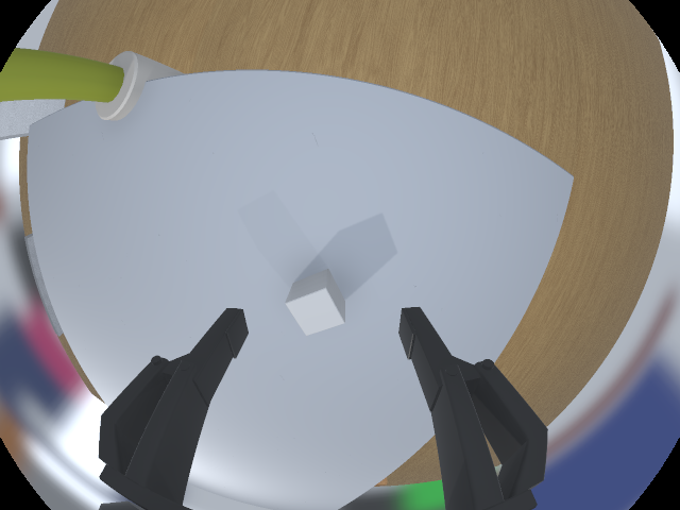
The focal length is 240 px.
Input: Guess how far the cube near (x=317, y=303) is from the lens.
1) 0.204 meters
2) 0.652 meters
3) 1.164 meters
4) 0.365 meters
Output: 1)
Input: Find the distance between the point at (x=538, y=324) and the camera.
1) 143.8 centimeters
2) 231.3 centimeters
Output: 1)
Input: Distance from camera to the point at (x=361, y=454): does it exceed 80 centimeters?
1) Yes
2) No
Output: 2)
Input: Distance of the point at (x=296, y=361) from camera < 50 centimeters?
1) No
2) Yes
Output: 2)
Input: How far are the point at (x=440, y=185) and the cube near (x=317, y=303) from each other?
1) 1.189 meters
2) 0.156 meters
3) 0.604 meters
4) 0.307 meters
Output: 2)
